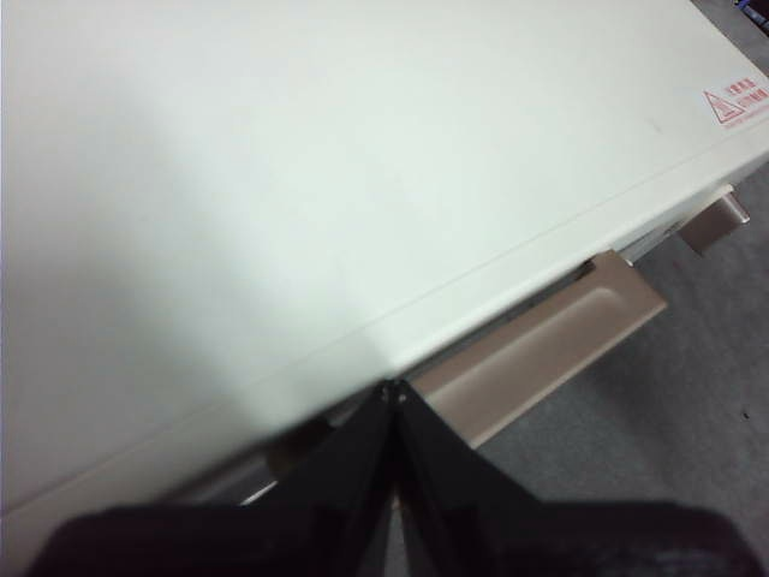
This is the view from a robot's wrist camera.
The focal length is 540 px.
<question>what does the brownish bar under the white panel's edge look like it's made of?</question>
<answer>Painted or coated metal, by the look</answer>
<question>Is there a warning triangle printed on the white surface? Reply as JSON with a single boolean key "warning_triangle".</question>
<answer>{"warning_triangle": true}</answer>
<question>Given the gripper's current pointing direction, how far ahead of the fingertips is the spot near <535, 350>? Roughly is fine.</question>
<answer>4 cm</answer>
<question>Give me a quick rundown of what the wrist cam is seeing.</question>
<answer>A big white panel with a red marking near its far corner fills most of the upper left. Below its edge are a brownish bar-shaped part and a smaller metallic piece, with a dark grey floor beyond. The dark gripper is blurry along the bottom of the frame.</answer>
